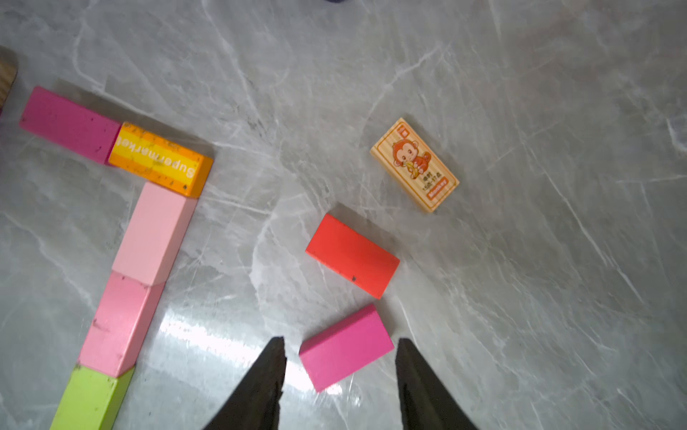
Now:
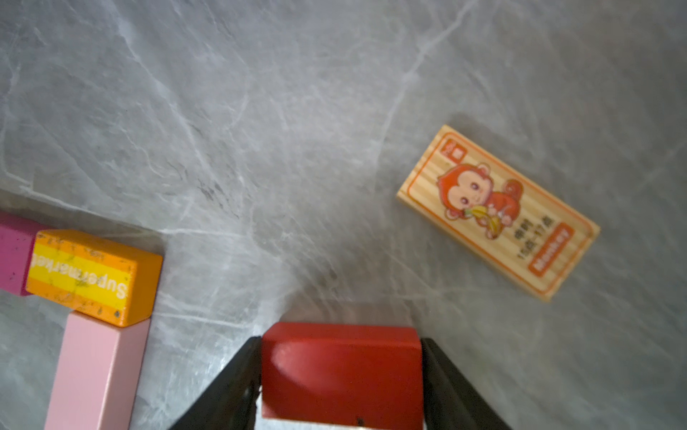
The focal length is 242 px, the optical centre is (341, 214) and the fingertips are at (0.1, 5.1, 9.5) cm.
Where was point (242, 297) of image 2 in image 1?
[267, 194]
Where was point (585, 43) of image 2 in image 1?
[474, 95]
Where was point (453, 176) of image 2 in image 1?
[401, 144]
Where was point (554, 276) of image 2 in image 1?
[436, 201]
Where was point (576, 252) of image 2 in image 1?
[447, 191]
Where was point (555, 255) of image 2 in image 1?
[438, 191]
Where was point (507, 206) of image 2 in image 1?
[422, 164]
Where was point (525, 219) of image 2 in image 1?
[429, 172]
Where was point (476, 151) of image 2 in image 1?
[413, 134]
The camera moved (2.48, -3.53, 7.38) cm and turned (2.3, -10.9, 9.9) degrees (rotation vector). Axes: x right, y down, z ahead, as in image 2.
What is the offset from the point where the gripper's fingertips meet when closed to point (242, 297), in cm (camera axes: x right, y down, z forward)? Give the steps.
Same point in image 1: (267, 194)
Lens distortion: small, but non-square pixels can throw off triangulation
Depth ≈ 11.2 cm
Right of the camera ≈ -4.6 cm
Down from the camera ≈ 3.6 cm
From the fingertips = (right, down, depth) - fingertips = (-4.6, 3.6, 11.2) - (0.1, 5.1, 9.5) = (-4.7, -1.5, 1.7) cm
Between the fingers? no
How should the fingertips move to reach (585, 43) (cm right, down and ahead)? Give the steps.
Same point in image 1: (474, 95)
Lens distortion: small
With the camera's turn undone = (474, 95) rotated by (-2.3, 10.9, -9.9) degrees = (512, 66)
Disparity in x = 512 - 585 = -73 px
Pixels from centre = 512 - 341 = 171 px
Depth = (focal length * move right - pixels from centre * move ahead) / disparity = (242 * 2.48 - 171 * 7.38) / (-73) = (600.16 - 1261.98) / (-73) = -661.82 / (-73) = 9.1 cm
Right of the camera ≈ 9.3 cm
Down from the camera ≈ -6.0 cm
From the fingertips = (right, down, depth) - fingertips = (9.3, -6.0, 9.1) - (0.1, 5.1, 9.5) = (9.2, -11.1, -0.4) cm
Between the fingers? no
